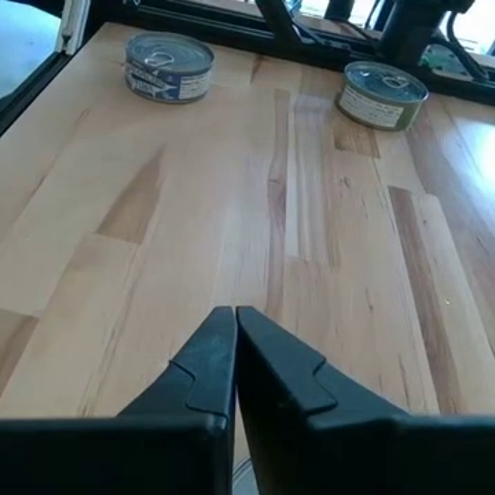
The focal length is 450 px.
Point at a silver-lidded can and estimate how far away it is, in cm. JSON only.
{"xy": [168, 66], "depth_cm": 40.2}
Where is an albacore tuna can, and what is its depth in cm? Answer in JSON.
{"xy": [382, 96], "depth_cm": 43.1}
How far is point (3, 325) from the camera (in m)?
0.233
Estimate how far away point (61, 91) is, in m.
0.406
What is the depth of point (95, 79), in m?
0.433
